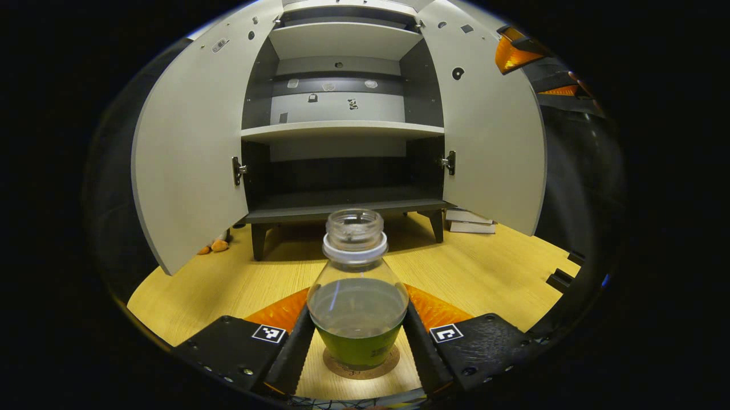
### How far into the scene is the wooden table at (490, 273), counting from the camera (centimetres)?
Approximately 30.6 centimetres

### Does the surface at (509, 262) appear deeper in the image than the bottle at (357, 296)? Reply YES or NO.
YES

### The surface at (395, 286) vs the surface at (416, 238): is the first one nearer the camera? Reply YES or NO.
YES

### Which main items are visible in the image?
A bottle, an open cabinet, and gripper fingers with square printed markers.

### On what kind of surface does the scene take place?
The scene takes place on a light yellowish wooden surface.

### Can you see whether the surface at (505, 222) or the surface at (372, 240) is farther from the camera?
The surface at (505, 222)

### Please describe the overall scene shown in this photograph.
A robotic gripper with black and orange fingers is positioned around an uncapped, clear bottle with green at its lower part. Behind it stands a small cabinet with its two pale doors wide open, revealing shelves inside. The view is a rounded, wide-angle image with dark edges.

